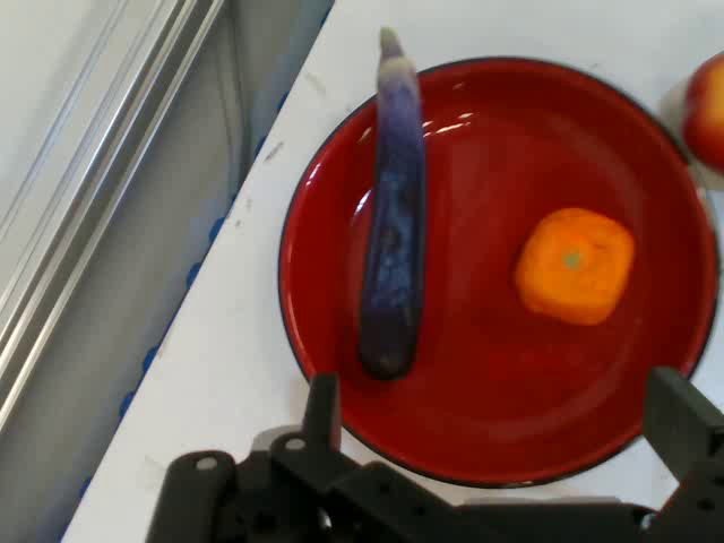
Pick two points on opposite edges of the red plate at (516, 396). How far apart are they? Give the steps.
Physical size ≈ 23.8 cm
Edge pixels: (354, 432), (640, 108)
Apparent size = √((640 − 354)² + (432 − 108)²) = 432 px
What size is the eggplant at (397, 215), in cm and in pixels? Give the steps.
Physical size ≈ 18.0 cm
Edge pixels: (385, 379), (410, 61)
Apparent size = √((410 − 385)² + (379 − 61)²) = 319 px
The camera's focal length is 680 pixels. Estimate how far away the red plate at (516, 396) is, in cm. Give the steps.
Depth = focal length × physical size ÷ apparent size = 680 × 23.8 ÷ 432 = 37.5 cm
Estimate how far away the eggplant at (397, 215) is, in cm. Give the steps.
Depth = focal length × physical size ÷ apparent size = 680 × 18.0 ÷ 319 = 38.4 cm
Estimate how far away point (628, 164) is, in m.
0.39
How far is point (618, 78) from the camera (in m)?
0.41
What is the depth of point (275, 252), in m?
0.46
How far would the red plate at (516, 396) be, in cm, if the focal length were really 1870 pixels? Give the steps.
Depth = focal length × physical size ÷ apparent size = 1870 × 23.8 ÷ 432 = 103.0 cm
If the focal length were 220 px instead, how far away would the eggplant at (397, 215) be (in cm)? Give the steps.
Depth = focal length × physical size ÷ apparent size = 220 × 18.0 ÷ 319 = 12.4 cm
